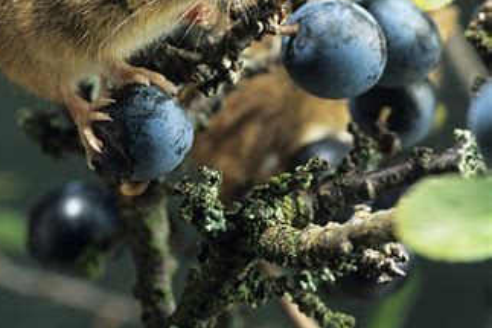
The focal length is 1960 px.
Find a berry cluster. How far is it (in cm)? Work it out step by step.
Pixel: (369, 60)
Opposite edges: (294, 12), (436, 104)
Size in the image = sqrt((436 - 294)^2 + (104 - 12)^2) = 169 px
Actual size: about 2.4 cm
Depth = focal length * actual size / size in the image = 1960 * 2.4 / 169 = 27.8 cm
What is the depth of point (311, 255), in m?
0.240
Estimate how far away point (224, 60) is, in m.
0.261
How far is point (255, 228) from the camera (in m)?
0.250
